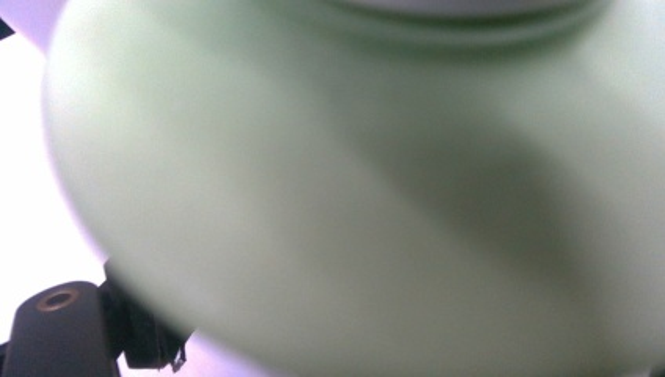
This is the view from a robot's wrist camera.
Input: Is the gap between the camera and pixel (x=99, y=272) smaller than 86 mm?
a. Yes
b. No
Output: b
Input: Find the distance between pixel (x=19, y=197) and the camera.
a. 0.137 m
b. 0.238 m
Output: b
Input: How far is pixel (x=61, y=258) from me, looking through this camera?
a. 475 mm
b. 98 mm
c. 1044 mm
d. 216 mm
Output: d
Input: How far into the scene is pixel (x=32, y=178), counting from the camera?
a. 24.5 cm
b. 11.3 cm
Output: a
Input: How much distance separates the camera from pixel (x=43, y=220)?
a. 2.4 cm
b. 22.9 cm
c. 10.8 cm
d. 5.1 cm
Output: b
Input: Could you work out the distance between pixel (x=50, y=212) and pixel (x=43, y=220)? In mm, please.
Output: 7 mm
